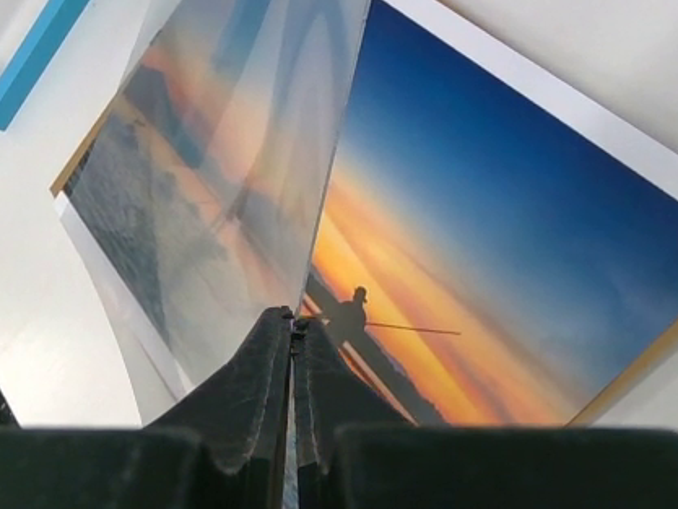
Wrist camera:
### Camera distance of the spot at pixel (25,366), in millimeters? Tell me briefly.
It's 513mm away.

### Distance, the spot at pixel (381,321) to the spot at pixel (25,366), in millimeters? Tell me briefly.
That's roughly 325mm.

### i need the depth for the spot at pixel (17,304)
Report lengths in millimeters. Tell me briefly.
I'd estimate 530mm.

